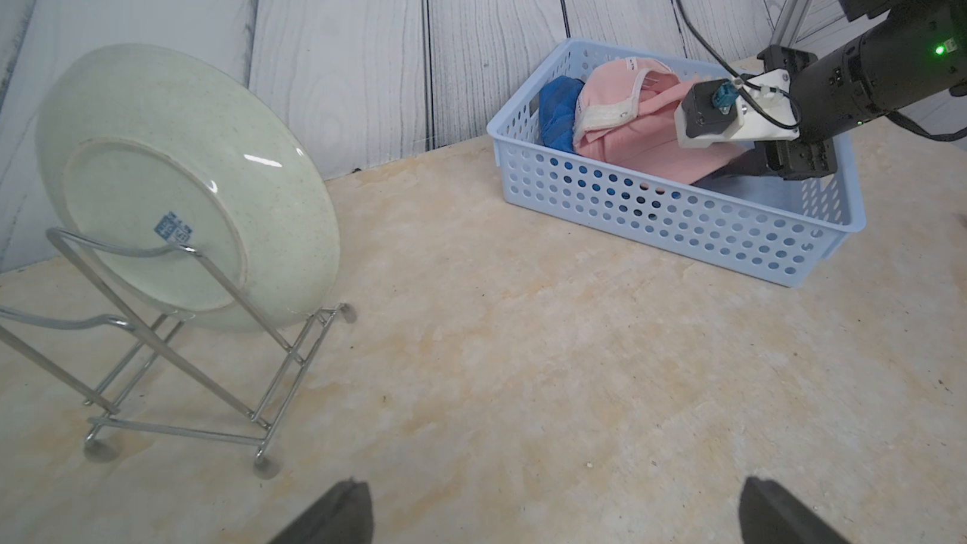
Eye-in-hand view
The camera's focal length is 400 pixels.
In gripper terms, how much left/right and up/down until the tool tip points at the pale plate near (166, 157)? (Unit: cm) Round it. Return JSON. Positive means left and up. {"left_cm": 18, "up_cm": 5}
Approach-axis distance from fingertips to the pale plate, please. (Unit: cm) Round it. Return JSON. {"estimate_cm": 13}
